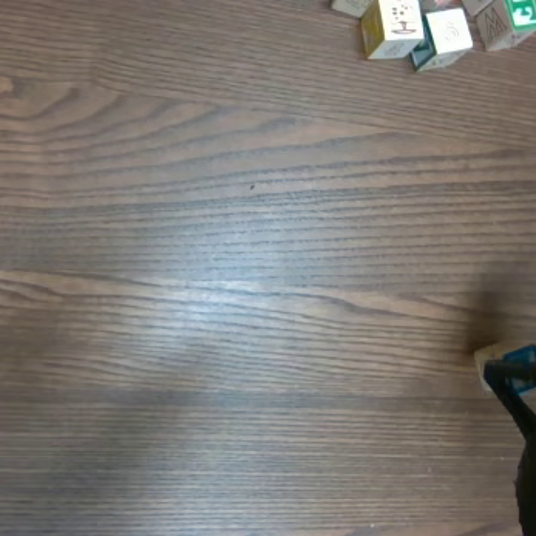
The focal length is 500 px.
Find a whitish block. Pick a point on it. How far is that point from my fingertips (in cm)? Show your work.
Where the fingertips would meet: at (242, 457), depth ≈ 9.5 cm
Whitish block: at (397, 39), depth ≈ 34.2 cm
Forward = object depth - fingertip depth = 34.2 - 9.5 = 24.7 cm
Right of the fingertips ≈ 10.4 cm
Down from the fingertips ≈ -19.8 cm
Straight-line distance = √(forward² + right² + down²) = √(24.7² + 10.4² + (-19.8)²) = 33.3 cm
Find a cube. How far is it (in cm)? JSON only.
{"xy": [504, 25], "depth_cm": 36.8}
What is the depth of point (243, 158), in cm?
34.3
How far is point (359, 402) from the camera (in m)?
0.350
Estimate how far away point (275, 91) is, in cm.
35.2
